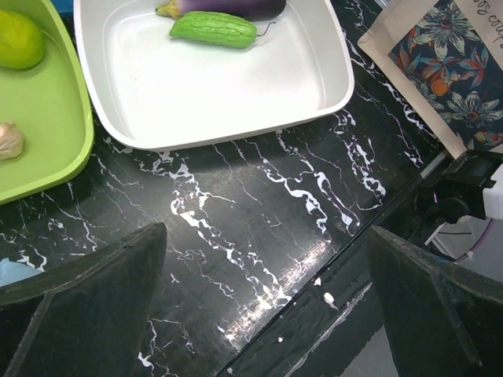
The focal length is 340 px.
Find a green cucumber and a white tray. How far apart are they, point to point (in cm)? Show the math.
Green cucumber: pixel (214, 29), depth: about 51.1 cm
White tray: pixel (335, 71), depth: about 52.1 cm
Difference across the image: about 19.4 cm
Depth difference = 52.1 - 51.1 = 1.0 cm
Straight-line distance = sqrt(difference across the image^2 + depth difference^2) = sqrt(19.4^2 + 1.0^2) = 19.4 cm
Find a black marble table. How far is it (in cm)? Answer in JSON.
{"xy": [257, 196], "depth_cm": 50.7}
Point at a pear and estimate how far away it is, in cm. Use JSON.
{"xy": [5, 37], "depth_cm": 41.8}
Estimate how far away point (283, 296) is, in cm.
48.3
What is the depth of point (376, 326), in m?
0.501
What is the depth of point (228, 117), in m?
0.521
